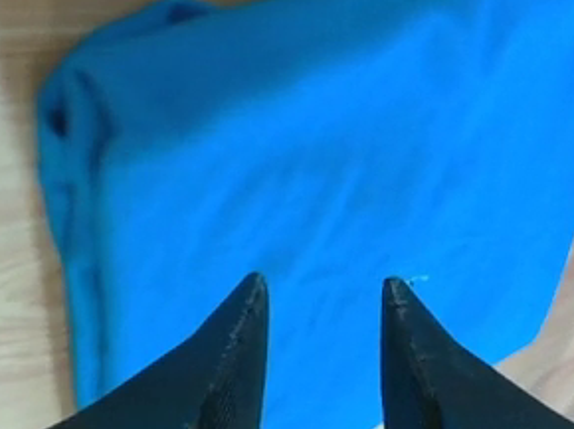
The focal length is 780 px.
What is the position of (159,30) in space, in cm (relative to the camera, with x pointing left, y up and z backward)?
(2.9, 4.2, -17.8)

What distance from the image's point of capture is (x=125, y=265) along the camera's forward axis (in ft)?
0.629

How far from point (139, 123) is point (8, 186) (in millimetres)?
42

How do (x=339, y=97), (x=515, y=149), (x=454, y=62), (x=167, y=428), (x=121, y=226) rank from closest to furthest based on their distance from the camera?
(x=167, y=428) → (x=121, y=226) → (x=339, y=97) → (x=454, y=62) → (x=515, y=149)

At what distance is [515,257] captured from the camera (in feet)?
1.068

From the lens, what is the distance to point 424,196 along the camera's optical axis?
263mm

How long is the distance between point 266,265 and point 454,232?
9.1 centimetres

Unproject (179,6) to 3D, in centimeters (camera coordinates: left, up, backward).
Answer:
(2.5, 4.9, -18.3)

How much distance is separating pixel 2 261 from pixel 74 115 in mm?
55

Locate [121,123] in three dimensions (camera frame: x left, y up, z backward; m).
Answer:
(0.036, 0.020, -0.169)

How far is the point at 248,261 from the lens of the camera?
220 mm

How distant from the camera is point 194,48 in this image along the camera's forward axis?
179 millimetres

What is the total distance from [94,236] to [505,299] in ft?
0.691

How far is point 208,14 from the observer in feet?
0.603

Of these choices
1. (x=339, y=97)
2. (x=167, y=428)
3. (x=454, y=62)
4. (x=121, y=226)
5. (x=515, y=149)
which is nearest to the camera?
(x=167, y=428)

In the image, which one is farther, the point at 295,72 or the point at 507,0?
the point at 507,0

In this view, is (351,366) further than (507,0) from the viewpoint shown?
Yes

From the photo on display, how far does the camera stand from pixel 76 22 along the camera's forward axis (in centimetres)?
17.6

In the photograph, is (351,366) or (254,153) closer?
(254,153)

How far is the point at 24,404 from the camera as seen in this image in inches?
9.44

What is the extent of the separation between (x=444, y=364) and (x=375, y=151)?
13.7 centimetres

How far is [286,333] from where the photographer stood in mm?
252

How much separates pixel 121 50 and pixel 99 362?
92 millimetres
